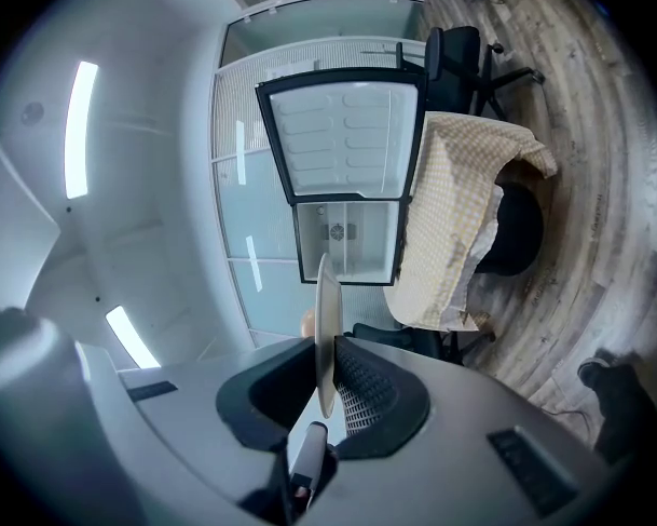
Okay, the spot at x=192, y=231 versus the spot at x=380, y=282: which one's closer to the camera?
A: the spot at x=192, y=231
B: the spot at x=380, y=282
=> B
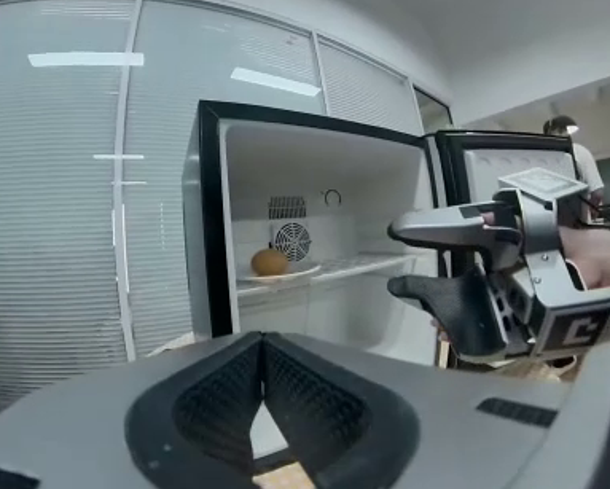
Okay, the spot at x=126, y=18 versus the egg at x=269, y=263: which one's closer to the camera?
A: the egg at x=269, y=263
B: the spot at x=126, y=18
=> A
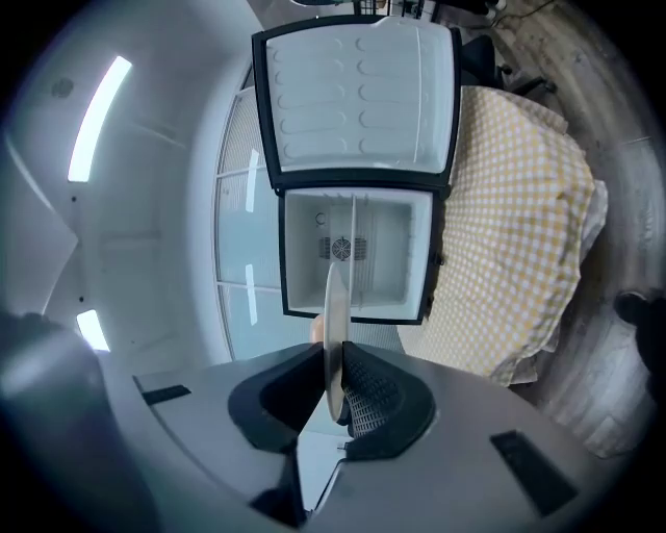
Okay, the spot at x=254, y=231 versus the spot at x=409, y=310: which one's closer to the camera?
A: the spot at x=254, y=231
B: the spot at x=409, y=310
=> B
